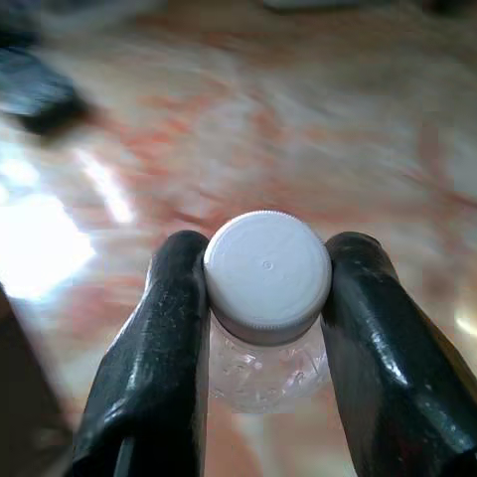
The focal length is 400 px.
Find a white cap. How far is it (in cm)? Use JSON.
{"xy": [267, 263], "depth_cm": 9.0}
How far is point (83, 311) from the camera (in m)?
0.302
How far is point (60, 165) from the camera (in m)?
0.423
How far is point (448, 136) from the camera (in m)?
0.388
